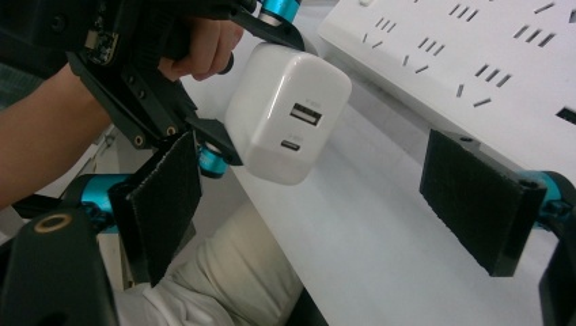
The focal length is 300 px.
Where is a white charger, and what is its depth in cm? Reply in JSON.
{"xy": [291, 97], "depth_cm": 10.7}
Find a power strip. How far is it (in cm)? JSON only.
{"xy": [473, 59], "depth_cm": 15.9}
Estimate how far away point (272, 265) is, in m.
0.424
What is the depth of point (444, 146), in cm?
9.7
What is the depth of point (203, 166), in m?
0.147
